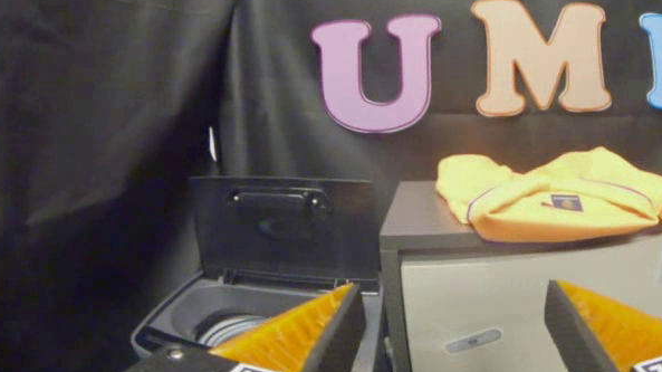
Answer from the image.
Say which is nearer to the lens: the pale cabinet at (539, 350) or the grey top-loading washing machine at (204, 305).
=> the pale cabinet
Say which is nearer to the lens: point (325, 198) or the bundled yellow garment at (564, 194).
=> the bundled yellow garment at (564, 194)
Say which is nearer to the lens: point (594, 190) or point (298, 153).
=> point (594, 190)
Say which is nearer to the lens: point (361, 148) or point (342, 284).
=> point (342, 284)
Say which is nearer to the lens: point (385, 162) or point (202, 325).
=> point (202, 325)
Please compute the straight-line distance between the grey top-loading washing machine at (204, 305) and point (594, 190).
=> roughly 64.0 cm
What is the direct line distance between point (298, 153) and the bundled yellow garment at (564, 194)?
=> roughly 68.1 cm
